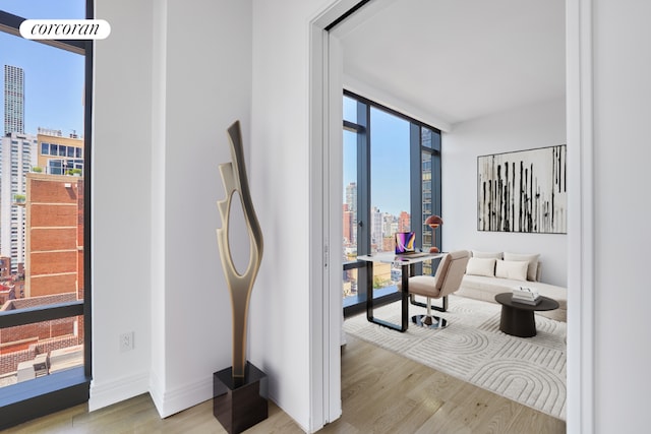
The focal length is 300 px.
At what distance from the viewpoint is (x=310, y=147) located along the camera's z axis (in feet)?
5.32

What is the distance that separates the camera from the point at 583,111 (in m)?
0.81

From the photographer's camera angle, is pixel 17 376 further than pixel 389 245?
No

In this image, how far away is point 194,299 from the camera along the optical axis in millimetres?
1834

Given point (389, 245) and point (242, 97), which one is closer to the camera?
point (242, 97)

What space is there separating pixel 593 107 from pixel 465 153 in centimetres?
462

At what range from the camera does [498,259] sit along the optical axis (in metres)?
4.46

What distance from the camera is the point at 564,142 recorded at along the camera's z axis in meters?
4.12

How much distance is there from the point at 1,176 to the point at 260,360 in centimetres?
184

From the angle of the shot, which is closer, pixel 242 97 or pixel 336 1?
pixel 336 1

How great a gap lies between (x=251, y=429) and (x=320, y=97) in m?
1.86

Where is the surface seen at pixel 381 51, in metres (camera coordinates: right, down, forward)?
(0.55, -1.62, 2.93)

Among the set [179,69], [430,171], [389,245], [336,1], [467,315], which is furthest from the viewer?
[430,171]

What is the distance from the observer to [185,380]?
1797mm

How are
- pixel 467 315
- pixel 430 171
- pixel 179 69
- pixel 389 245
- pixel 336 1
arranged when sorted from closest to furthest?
1. pixel 336 1
2. pixel 179 69
3. pixel 467 315
4. pixel 389 245
5. pixel 430 171

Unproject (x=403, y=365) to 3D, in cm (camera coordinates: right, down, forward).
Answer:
(62, 117, 236)

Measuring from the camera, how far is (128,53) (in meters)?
1.90

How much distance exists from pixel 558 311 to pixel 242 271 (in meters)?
3.49

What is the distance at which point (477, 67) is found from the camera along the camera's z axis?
3254 millimetres

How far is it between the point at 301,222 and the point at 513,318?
8.50 feet

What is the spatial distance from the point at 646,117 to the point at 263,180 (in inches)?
67.9

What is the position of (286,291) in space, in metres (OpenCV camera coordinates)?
(-0.23, 0.44, 1.78)

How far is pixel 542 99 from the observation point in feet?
13.8
